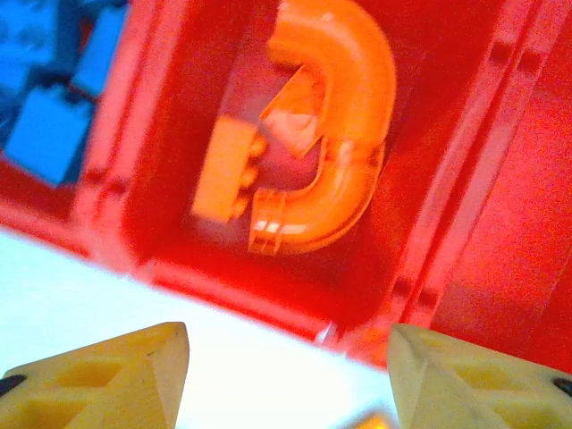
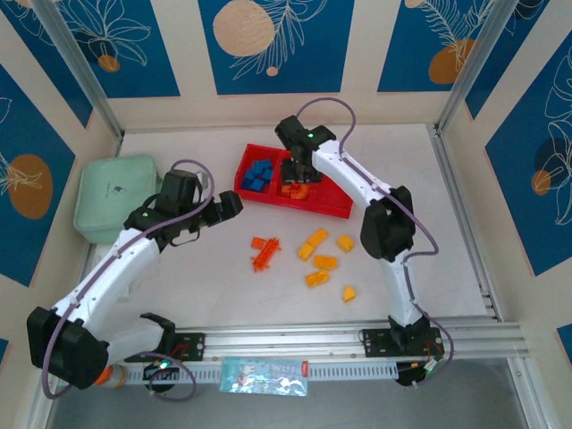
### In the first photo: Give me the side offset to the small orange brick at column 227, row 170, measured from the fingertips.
left: 3.0 centimetres

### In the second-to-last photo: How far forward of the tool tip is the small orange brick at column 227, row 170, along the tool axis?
9.1 centimetres

